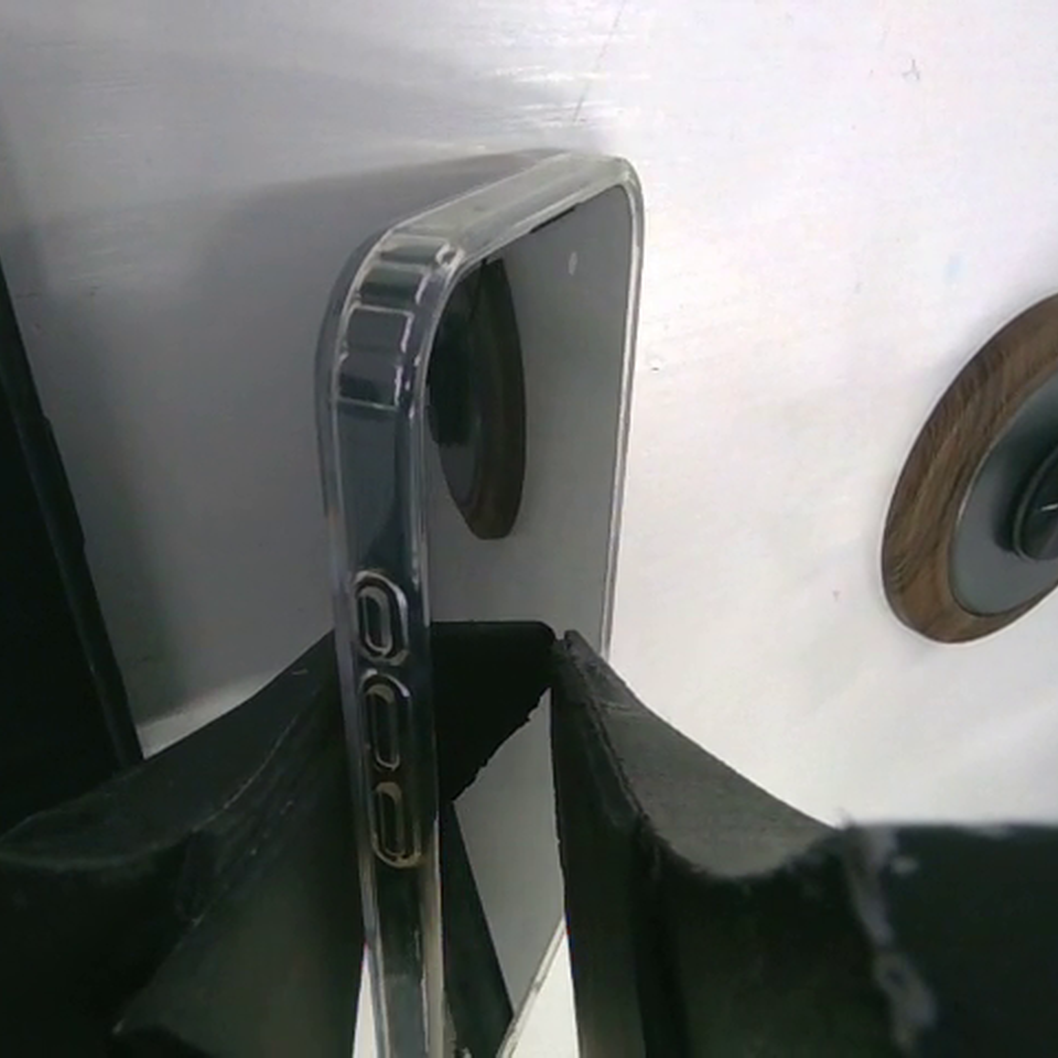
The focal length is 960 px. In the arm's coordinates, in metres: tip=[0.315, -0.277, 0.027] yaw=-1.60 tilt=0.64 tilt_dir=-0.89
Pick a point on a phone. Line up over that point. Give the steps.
Phone: at (486, 298)
Where the gripper would land: (465, 645)
Gap right in the image ~ -0.003 m
Gap up in the image ~ 0.057 m
Image right, in the arm's axes = (cos(yaw), sin(yaw)) = (cos(-1.60), sin(-1.60)) = (-0.029, -1.000)
Image up, in the arm's axes = (-sin(yaw), cos(yaw)) = (1.000, -0.029)
Move = gap right * image right + gap up * image up = -0.003 * (-0.029, -1.000) + 0.057 * (1.000, -0.029) = (0.057, 0.001) m
Target = tip + move = (0.315, -0.277) + (0.057, 0.001) = (0.372, -0.276) m
Length of the move = sqrt(0.057**2 + 0.001**2) = 0.057 m
Lined up already (within 0.02 m)? 0.057 >= 0.02, so no
